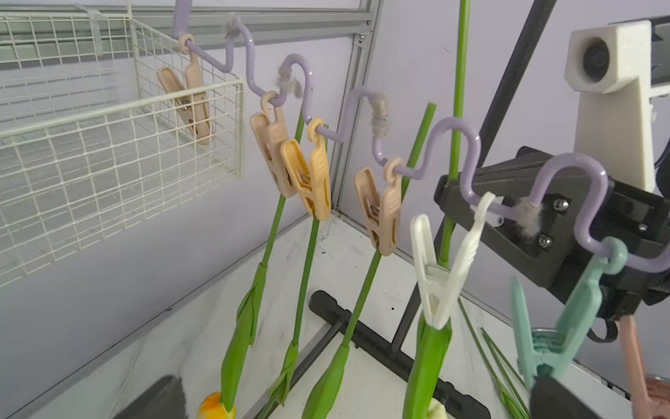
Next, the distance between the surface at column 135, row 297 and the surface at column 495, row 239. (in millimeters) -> 500
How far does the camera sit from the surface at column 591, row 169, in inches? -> 5.7
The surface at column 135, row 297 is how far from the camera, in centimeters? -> 51.4
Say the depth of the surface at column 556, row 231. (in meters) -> 0.183
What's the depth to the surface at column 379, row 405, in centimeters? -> 49.9
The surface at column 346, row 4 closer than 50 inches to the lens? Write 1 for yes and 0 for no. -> 1
